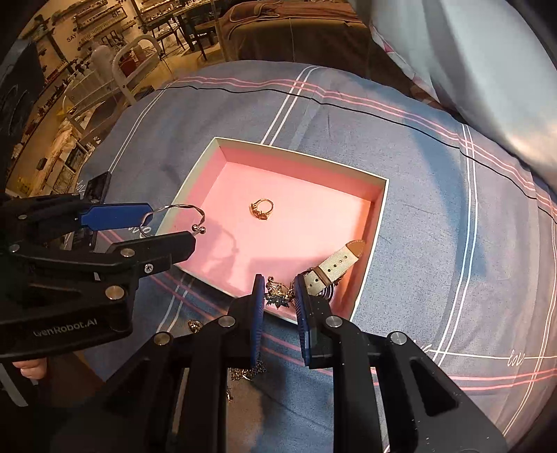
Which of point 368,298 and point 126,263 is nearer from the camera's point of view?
point 126,263

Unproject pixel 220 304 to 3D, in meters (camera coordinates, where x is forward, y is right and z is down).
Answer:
(0.209, -0.060, 0.083)

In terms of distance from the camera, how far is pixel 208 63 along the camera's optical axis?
1773 mm

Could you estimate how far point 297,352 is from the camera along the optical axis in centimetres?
18.1

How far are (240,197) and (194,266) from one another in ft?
0.32

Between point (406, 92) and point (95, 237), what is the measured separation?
76.9 centimetres

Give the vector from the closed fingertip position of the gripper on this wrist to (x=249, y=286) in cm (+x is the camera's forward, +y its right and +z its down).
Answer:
(8.3, -3.0, 2.6)

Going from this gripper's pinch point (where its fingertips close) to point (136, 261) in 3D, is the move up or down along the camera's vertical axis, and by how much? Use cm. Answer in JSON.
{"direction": "up", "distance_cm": 2.1}

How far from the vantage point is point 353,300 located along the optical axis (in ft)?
0.51

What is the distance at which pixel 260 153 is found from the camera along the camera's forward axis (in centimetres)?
22.9

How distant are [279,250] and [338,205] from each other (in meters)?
0.08

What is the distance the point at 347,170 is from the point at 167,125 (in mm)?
324

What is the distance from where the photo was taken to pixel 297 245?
0.724 ft

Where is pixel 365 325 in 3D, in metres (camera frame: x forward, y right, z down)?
(0.180, 0.085, 0.097)

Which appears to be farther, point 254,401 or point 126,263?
point 254,401

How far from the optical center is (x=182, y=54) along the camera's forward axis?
2167mm

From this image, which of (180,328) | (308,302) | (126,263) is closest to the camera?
(126,263)

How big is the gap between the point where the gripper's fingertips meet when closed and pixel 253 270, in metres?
0.09

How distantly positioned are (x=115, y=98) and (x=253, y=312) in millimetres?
911

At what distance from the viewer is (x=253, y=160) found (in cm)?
24.9

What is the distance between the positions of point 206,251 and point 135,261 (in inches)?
6.16

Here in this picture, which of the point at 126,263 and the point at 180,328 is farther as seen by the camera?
the point at 180,328

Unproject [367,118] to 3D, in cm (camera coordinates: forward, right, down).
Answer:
(26.3, 13.0, -15.4)

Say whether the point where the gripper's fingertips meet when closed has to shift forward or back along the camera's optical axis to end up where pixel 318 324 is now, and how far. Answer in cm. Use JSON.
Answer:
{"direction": "back", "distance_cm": 5.0}

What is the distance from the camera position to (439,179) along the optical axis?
218 mm

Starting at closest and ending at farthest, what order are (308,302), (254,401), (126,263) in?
(126,263), (308,302), (254,401)

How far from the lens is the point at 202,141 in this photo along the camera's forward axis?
0.959 ft
